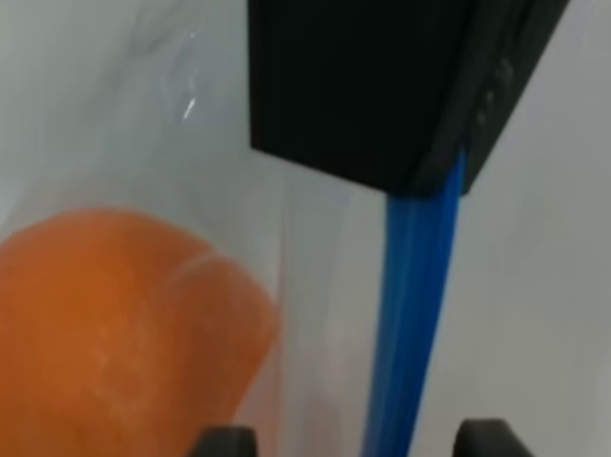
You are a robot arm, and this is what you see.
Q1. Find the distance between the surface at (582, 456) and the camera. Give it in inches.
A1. 9.6 inches

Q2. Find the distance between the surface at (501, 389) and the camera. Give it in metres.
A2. 0.259 metres

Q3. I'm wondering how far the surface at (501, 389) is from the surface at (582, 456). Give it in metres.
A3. 0.025 metres

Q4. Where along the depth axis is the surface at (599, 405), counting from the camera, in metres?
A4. 0.246 metres

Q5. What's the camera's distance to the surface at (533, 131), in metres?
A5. 0.282 metres

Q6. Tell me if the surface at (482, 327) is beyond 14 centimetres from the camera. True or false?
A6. true

